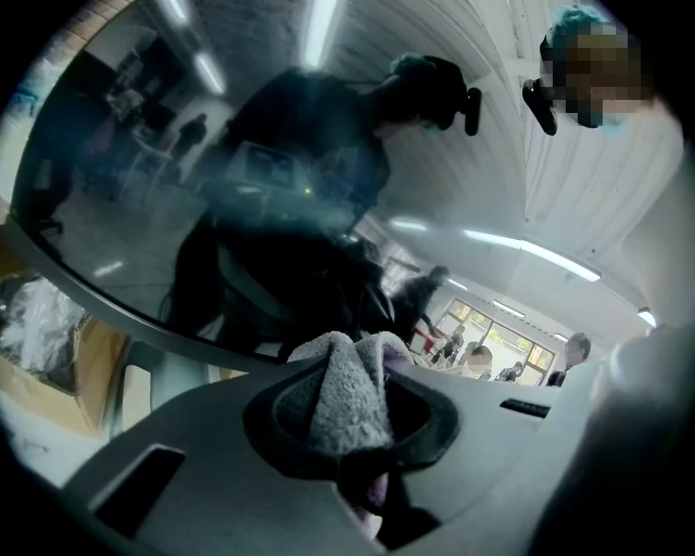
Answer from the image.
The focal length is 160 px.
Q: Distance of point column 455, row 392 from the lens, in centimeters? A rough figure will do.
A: 5 centimeters
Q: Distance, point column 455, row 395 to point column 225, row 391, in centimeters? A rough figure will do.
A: 10 centimeters
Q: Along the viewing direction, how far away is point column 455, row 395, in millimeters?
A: 52 millimeters
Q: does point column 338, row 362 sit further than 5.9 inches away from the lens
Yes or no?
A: no
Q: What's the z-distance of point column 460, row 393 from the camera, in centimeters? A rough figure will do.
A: 5 centimeters
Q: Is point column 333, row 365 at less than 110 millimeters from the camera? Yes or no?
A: yes
